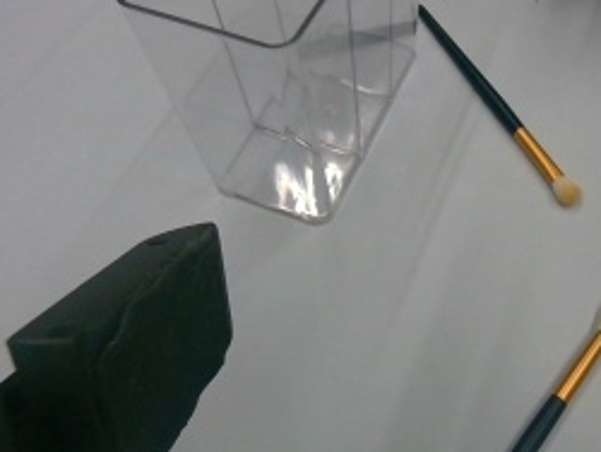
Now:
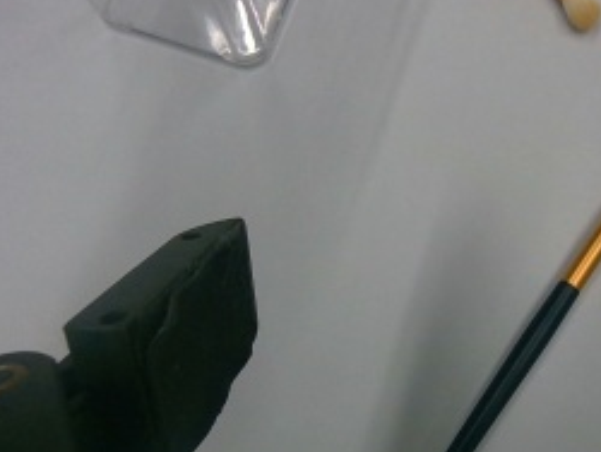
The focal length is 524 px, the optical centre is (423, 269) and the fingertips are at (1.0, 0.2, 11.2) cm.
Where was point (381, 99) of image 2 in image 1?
[414, 250]
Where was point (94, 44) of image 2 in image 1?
[207, 205]
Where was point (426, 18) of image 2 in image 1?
[451, 192]
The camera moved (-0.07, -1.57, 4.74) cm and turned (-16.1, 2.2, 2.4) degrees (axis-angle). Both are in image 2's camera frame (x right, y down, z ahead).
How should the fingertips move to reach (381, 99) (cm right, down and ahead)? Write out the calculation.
Same point in image 1: (414, 250)
Lens distortion: small
Without the rotation = (414, 250) rotated by (16.1, -2.2, -2.4) degrees = (389, 98)
Shift in x = 389 − 381 = 8 px, too small to triangulate
Estimated depth ≈ 18.3 cm
Right of the camera = (x − centre x) × depth ÷ focal length = (381 − 423) × 18.3 ÷ 524 = -1.5 cm
Down from the camera = (y − centre y) × depth ÷ focal length = (99 − 269) × 18.3 ÷ 524 = -5.9 cm
From the fingertips = (right, down, depth) − fingertips = (-1.5, -5.9, 18.3) − (1.0, 0.2, 11.2) = (-2.5, -6.1, 7.1) cm
Is that point where the fingertips would close? no
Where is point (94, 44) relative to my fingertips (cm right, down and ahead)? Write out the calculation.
Same point in image 1: (207, 205)
Lens distortion: small
Without the rotation = (207, 205) rotated by (16.1, -2.2, -2.4) degrees = (159, 54)
Shift in x = 159 − 94 = 65 px
Pixels from centre = 159 − 423 = -264 px
Depth = (focal length × move right − pixels from centre × move ahead) ÷ shift = (524 × (-0.07) − (-264) × 4.74) ÷ 65 = (-36.68 − (-1251.36)) ÷ 65 = 1214.68 ÷ 65 = 18.7 cm
Right of the camera ≈ -11.9 cm
Down from the camera ≈ -8.1 cm
From the fingertips = (right, down, depth) − fingertips = (-11.9, -8.1, 18.7) − (1.0, 0.2, 11.2) = (-12.9, -8.3, 7.5) cm
Is that point where the fingertips would close? no
